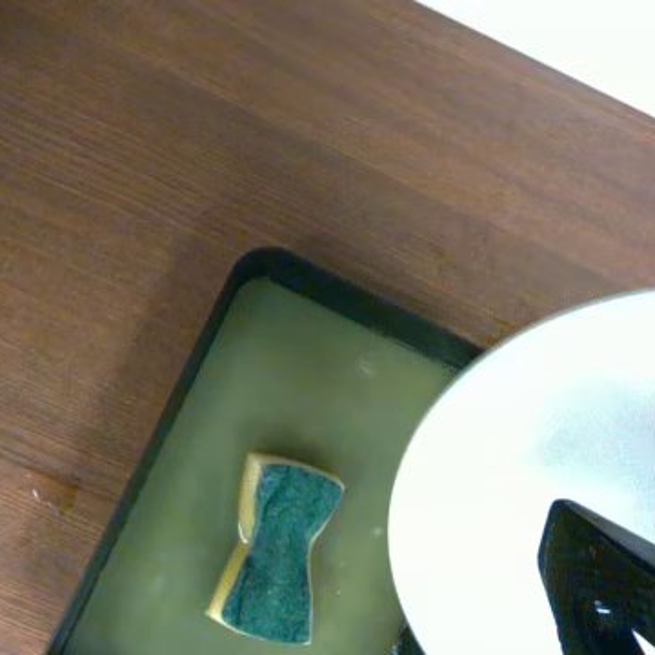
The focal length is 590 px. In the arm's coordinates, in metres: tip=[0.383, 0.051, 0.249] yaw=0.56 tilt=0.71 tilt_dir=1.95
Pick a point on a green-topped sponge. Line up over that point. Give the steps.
Green-topped sponge: at (292, 493)
Spot straight below the gripper: (182, 489)
Gap right in the image ~ 0.059 m
Gap up in the image ~ -0.002 m
Image right, in the arm's axes = (cos(yaw), sin(yaw)) = (cos(0.56), sin(0.56)) = (0.847, 0.531)
Image up, in the arm's axes = (-sin(yaw), cos(yaw)) = (-0.531, 0.847)
Move = gap right * image right + gap up * image up = 0.059 * (0.847, 0.531) + (-0.002) * (-0.531, 0.847) = (0.051, 0.030) m
New position = tip + move = (0.383, 0.051) + (0.051, 0.030) = (0.434, 0.081) m
Distance to move = sqrt(0.051**2 + 0.030**2) = 0.059 m
Lined up before the move (within 0.02 m)? 0.059 >= 0.02, so no
